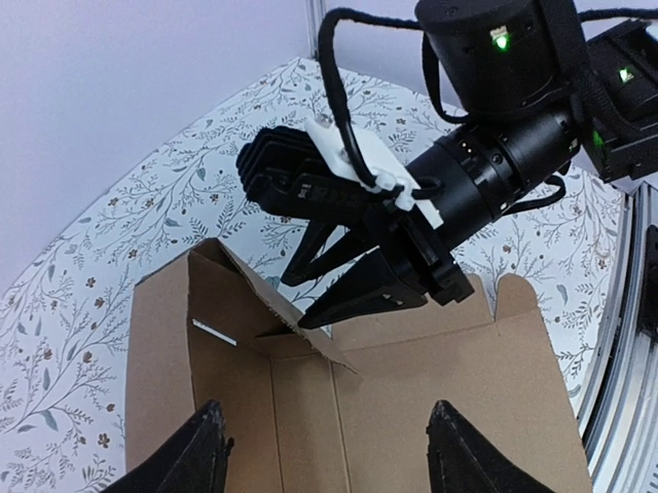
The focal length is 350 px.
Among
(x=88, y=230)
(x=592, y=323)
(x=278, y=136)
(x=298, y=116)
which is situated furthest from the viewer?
(x=298, y=116)

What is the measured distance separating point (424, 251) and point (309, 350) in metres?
0.207

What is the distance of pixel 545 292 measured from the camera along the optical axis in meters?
0.356

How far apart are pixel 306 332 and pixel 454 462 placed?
184 millimetres

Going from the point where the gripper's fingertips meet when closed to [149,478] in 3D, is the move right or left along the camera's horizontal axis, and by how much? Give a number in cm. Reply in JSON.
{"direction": "left", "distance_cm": 3.6}

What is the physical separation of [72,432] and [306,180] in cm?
40.6

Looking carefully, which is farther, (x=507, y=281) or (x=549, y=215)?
(x=549, y=215)

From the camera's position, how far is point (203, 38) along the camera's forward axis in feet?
1.655

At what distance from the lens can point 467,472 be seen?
63mm

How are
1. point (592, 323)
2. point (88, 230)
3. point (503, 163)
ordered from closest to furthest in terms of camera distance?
point (503, 163) → point (592, 323) → point (88, 230)

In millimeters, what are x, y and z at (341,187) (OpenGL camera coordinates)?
(6, 20, -131)

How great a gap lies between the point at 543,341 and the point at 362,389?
20.6 centimetres

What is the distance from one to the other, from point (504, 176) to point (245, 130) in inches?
18.63

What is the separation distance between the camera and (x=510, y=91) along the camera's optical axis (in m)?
0.133

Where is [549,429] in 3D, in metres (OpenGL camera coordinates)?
(0.225, -0.190, -0.268)

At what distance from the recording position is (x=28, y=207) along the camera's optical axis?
0.390m

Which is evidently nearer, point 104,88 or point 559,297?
point 559,297

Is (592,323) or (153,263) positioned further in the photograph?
(153,263)

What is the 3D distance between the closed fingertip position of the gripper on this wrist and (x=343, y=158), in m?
0.089

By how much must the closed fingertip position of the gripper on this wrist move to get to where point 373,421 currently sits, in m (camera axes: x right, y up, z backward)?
(0.044, -0.116, -0.204)

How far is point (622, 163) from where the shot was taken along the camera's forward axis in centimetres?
13.9

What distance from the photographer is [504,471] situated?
0.055 m

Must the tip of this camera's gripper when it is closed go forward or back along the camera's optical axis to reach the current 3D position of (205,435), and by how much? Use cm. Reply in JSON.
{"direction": "back", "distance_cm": 1.7}

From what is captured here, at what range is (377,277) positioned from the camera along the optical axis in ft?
0.574

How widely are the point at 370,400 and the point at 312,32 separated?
0.729m

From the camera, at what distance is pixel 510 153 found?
6.35 inches

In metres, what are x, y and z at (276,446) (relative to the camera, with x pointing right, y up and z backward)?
(-0.046, -0.190, -0.284)
